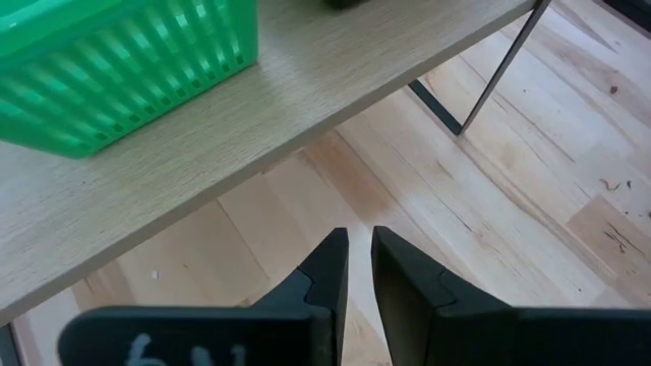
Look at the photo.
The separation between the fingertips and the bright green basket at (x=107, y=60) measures 9.6 centimetres.
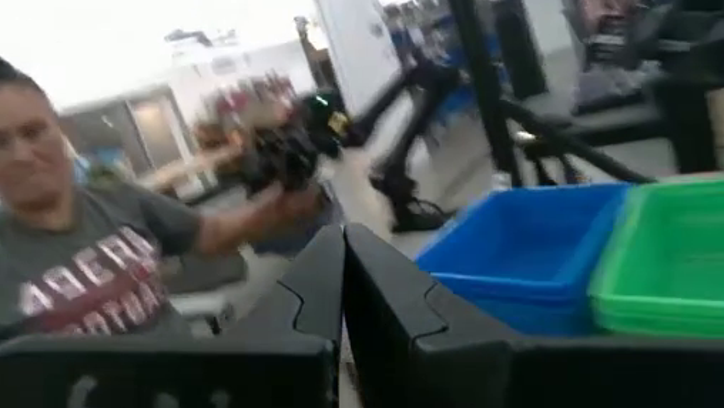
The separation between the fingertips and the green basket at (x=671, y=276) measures 32.7 centimetres.
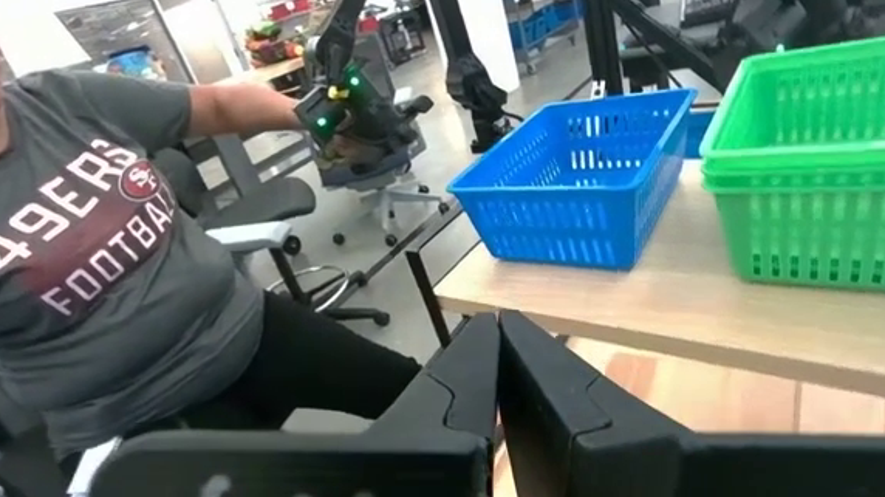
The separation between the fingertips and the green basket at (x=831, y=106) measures 33.0 centimetres.
